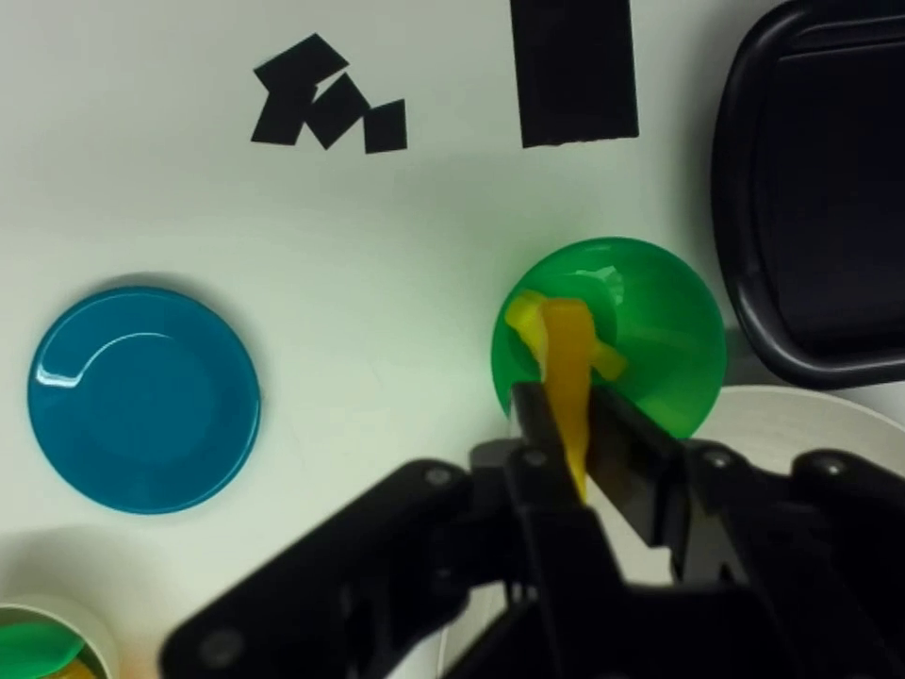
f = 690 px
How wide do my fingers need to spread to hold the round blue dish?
9.8cm
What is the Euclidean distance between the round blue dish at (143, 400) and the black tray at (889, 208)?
33.0cm
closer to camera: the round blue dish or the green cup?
the green cup
